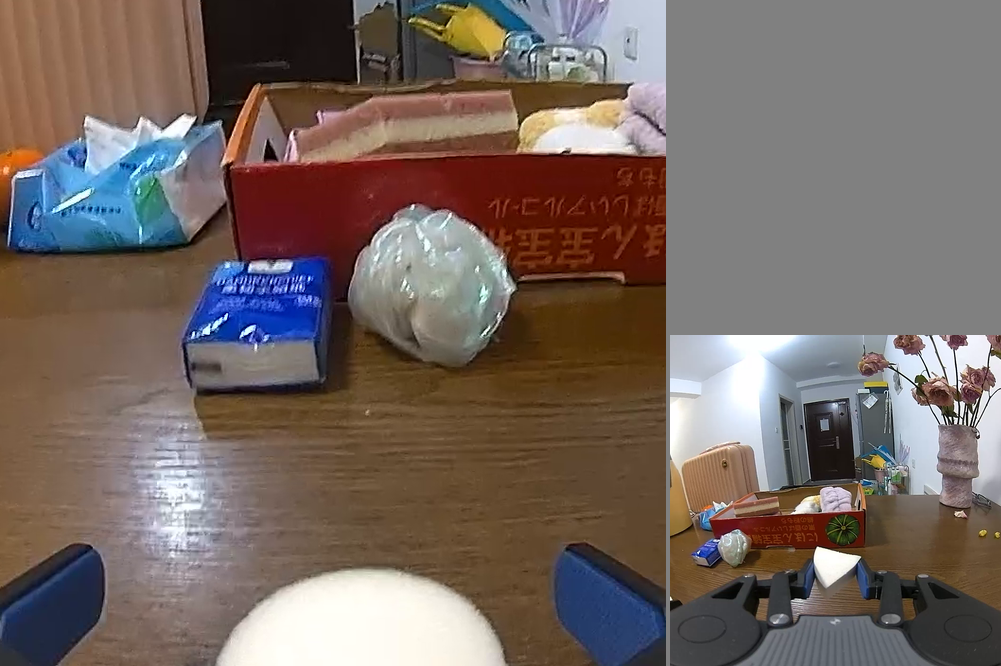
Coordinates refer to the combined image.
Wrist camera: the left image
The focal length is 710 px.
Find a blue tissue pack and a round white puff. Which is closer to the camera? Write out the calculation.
Blue tissue pack: pixel (262, 327), depth ~ 27.0 cm
Round white puff: pixel (359, 658), depth ~ 13.1 cm
Comparison: 13.1 < 27.0
Answer: round white puff
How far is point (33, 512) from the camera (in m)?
0.227
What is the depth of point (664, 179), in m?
0.308
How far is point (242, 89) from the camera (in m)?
4.639
